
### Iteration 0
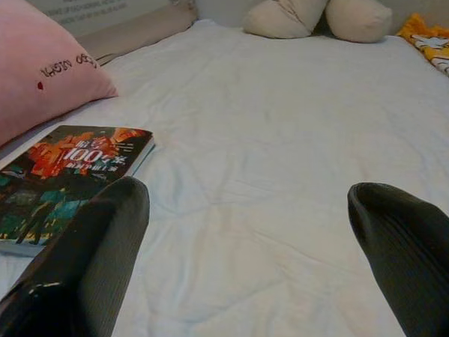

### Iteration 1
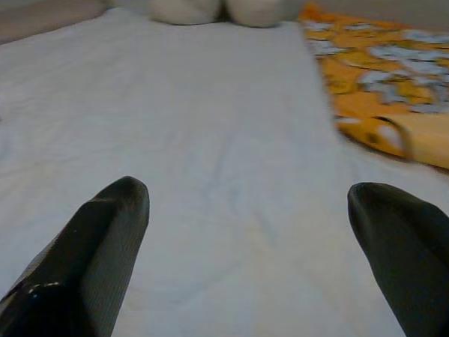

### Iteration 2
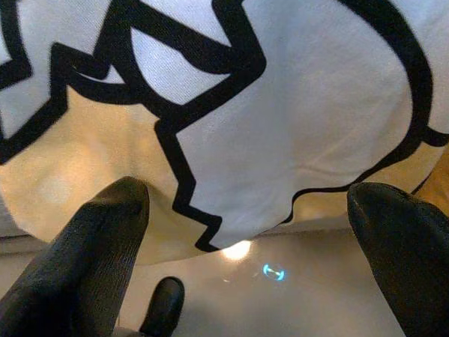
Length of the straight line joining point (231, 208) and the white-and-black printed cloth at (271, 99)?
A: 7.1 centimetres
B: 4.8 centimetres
B: 4.8 centimetres
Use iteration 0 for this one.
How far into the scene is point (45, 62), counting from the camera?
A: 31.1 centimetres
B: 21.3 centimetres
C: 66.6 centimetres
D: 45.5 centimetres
D: 45.5 centimetres
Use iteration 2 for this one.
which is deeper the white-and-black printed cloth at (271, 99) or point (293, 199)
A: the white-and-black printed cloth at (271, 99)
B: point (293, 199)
B: point (293, 199)
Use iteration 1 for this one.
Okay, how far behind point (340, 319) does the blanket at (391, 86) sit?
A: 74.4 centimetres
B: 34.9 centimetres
B: 34.9 centimetres
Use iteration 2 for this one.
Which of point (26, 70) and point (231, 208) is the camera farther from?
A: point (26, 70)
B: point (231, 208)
B: point (231, 208)
